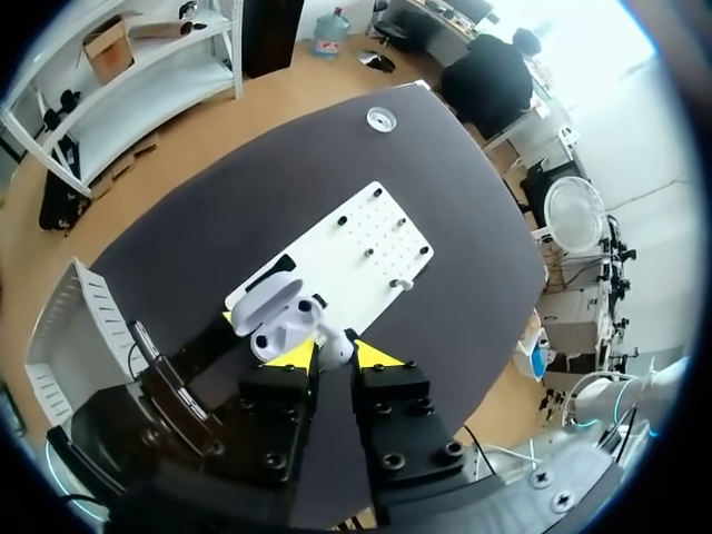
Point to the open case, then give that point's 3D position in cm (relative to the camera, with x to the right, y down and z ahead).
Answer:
(279, 316), at (-3.7, 3.3, 13.2)

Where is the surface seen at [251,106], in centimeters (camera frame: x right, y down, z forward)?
(-55.2, -94.1, 114.3)

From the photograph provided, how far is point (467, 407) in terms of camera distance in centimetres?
35.8

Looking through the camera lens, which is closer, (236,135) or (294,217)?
(294,217)

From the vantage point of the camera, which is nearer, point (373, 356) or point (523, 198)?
point (373, 356)

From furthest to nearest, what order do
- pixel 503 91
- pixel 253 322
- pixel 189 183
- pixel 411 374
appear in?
pixel 503 91, pixel 189 183, pixel 253 322, pixel 411 374

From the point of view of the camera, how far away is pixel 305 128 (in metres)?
0.360

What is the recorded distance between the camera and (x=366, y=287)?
33.4 centimetres

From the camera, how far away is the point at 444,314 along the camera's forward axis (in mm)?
372

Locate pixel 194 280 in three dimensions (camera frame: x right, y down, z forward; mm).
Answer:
(-199, 29, 272)

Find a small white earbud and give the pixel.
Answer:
[333,346]

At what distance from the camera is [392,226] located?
364 millimetres

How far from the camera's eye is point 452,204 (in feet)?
1.386

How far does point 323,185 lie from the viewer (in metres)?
0.349

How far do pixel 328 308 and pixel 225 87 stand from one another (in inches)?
56.35

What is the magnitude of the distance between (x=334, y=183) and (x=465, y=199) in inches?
11.22

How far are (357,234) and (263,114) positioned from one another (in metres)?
1.264

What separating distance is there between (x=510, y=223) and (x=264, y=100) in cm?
146.0

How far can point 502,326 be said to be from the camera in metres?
0.416
